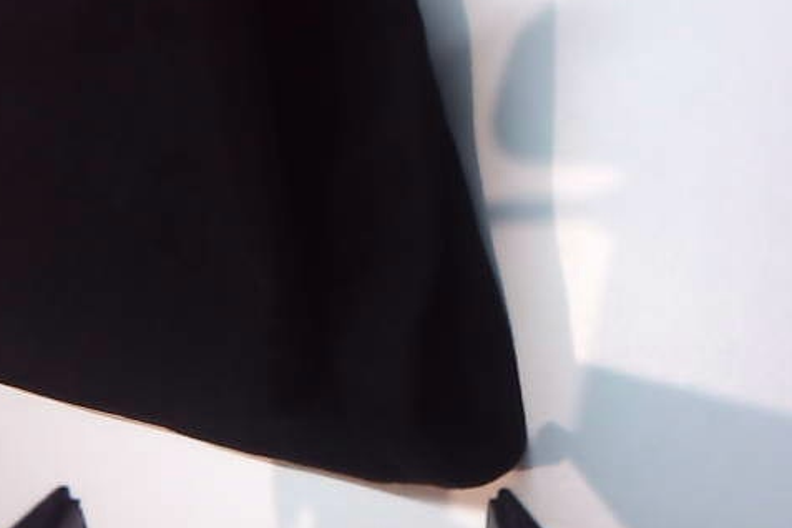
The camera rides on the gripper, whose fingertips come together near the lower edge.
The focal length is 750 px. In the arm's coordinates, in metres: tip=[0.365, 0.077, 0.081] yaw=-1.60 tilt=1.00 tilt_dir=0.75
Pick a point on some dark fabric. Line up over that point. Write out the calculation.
Dark fabric: pixel (175, 205)
Where the gripper would land: (508, 467)
Gap right in the image ≈ -0.118 m
Gap up in the image ≈ 0.053 m
Image right, in the arm's axes = (cos(yaw), sin(yaw)) = (cos(-1.60), sin(-1.60)) = (-0.029, -1.000)
Image up, in the arm's axes = (-sin(yaw), cos(yaw)) = (1.000, -0.029)
Move = gap right × image right + gap up × image up = -0.118 × (-0.029, -1.000) + 0.053 × (1.000, -0.029) = (0.056, 0.116) m
Target = tip + move = (0.365, 0.077) + (0.056, 0.116) = (0.421, 0.193) m
Distance to move = √(0.056² + 0.116²) = 0.129 m
Lined up to begin with (within 0.02 m)? 0.129 ≥ 0.02, so no
